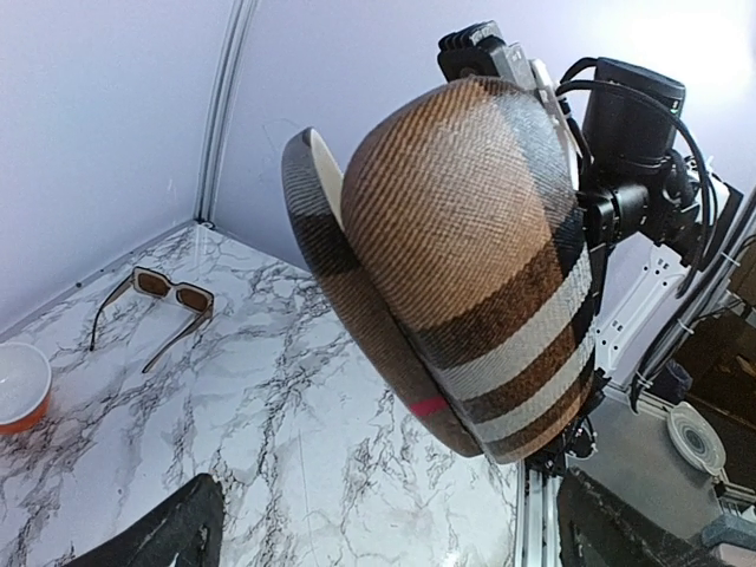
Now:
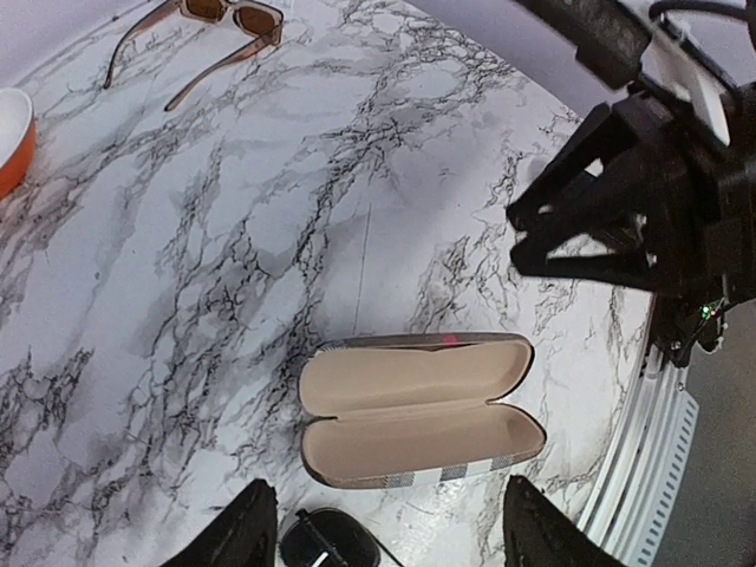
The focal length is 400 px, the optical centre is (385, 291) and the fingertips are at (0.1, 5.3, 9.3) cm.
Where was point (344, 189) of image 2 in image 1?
[279, 422]
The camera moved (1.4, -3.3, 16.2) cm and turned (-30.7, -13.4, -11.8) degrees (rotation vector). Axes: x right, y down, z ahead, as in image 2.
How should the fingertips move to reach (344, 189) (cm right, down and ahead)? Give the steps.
Same point in image 1: (279, 422)
Lens distortion: too large to triangulate
Estimated depth ~ 31.9 cm
Right of the camera ~ -3.4 cm
Down from the camera ~ -8.4 cm
From the fingertips = (right, down, depth) - fingertips = (-3.4, -8.4, 31.9) - (0.1, 5.3, 9.3) = (-3.5, -13.7, 22.6) cm
Between the fingers? no
